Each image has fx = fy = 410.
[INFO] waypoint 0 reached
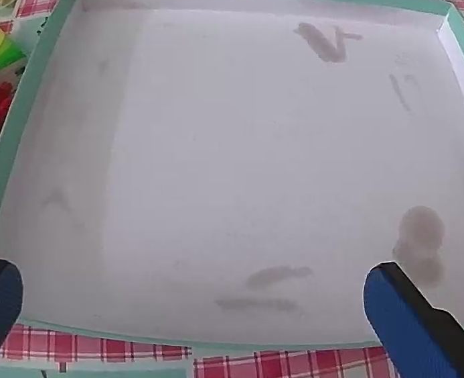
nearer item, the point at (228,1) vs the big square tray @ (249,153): the big square tray @ (249,153)
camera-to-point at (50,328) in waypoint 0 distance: 7in
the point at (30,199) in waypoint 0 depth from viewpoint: 8in
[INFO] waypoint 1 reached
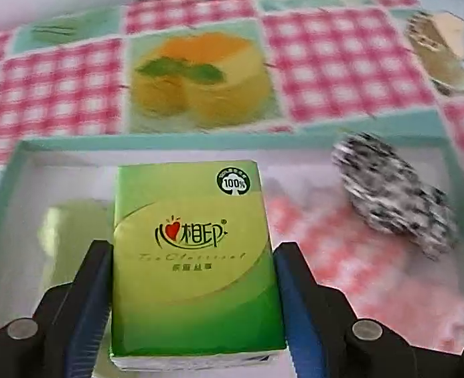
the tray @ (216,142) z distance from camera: 10in
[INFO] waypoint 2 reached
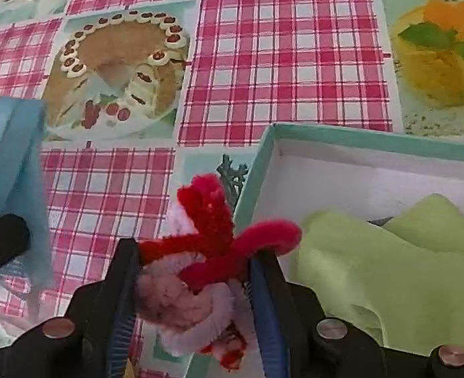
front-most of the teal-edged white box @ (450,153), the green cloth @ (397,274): the green cloth
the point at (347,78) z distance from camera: 9in
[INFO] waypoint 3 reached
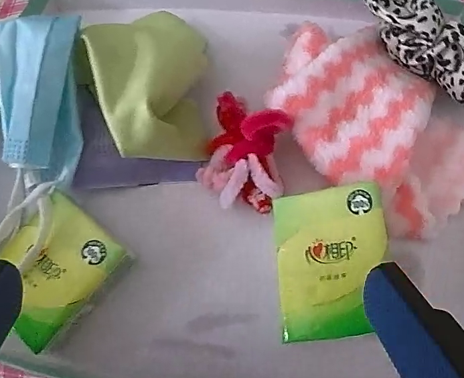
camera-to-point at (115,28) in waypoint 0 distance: 10in
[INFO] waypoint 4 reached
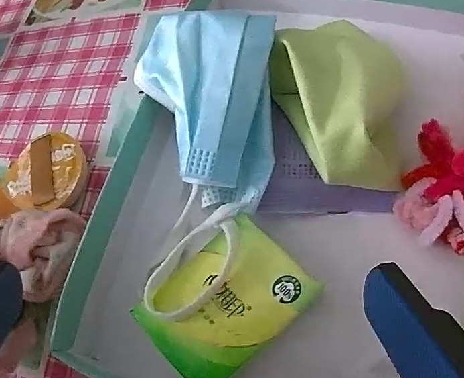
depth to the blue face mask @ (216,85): 6in
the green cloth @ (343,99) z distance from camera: 6in
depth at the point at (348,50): 7in
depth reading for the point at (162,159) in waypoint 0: 9in
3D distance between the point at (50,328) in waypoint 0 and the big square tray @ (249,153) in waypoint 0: 5in
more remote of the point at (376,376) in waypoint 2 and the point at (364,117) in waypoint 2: the point at (364,117) in waypoint 2
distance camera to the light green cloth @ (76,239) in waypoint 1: 8in
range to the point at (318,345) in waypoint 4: 6in
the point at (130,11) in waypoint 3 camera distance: 10in
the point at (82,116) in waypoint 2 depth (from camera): 10in
